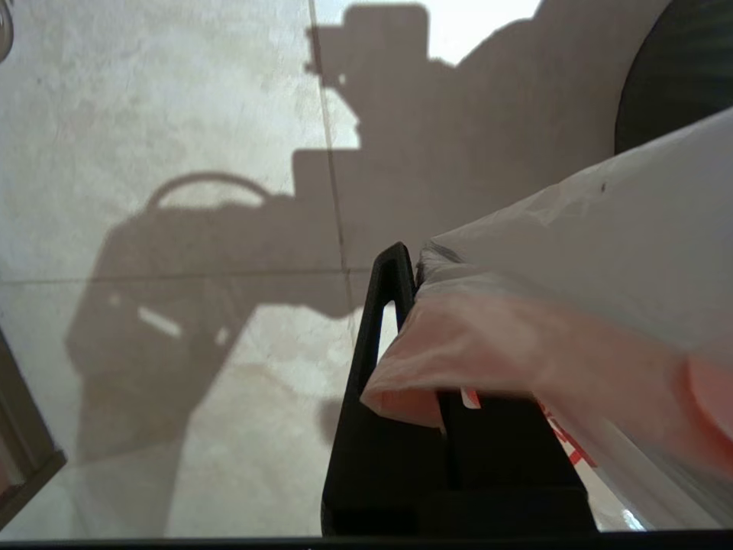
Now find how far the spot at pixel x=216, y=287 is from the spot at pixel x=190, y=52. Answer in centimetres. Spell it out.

sixteen centimetres

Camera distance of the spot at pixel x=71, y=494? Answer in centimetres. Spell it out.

forty-eight centimetres

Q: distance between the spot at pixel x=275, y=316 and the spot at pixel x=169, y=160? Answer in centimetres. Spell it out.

thirteen centimetres

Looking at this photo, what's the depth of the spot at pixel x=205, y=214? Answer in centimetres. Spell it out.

thirty-four centimetres

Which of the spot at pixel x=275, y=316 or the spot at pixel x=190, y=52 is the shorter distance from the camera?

the spot at pixel x=190, y=52

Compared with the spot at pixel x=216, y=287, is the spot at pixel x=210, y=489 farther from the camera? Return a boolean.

true

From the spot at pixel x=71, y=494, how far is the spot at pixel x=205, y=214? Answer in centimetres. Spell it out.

thirty-four centimetres

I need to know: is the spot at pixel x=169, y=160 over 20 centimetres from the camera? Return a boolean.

true

